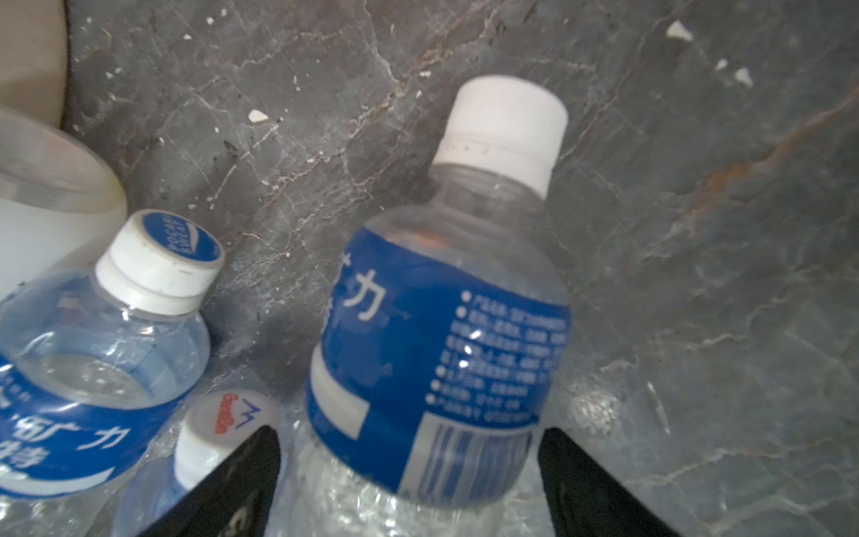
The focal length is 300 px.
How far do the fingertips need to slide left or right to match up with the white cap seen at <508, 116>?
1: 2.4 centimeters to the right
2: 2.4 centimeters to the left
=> 1
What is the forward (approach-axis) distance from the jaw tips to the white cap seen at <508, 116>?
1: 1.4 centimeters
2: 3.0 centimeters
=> 1
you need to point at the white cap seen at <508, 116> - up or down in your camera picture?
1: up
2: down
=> 1
